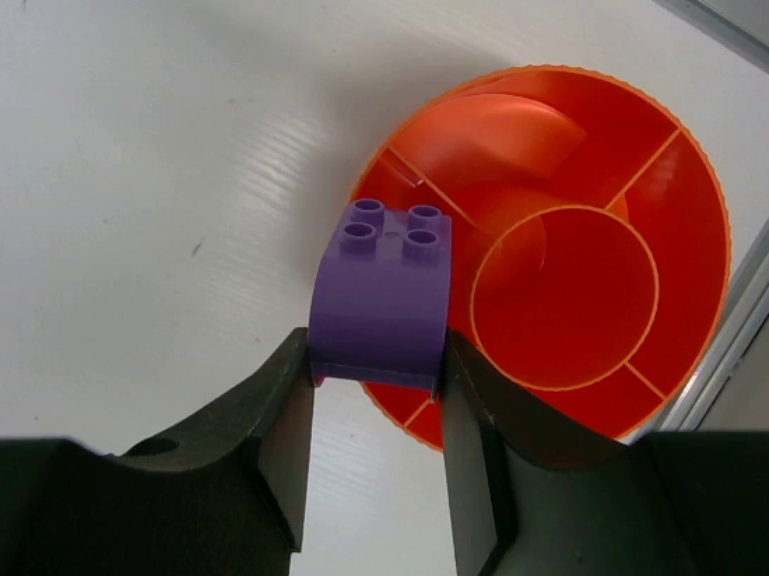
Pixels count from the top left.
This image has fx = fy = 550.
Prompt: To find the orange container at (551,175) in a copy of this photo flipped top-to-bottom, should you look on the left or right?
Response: right

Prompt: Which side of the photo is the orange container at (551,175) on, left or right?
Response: right

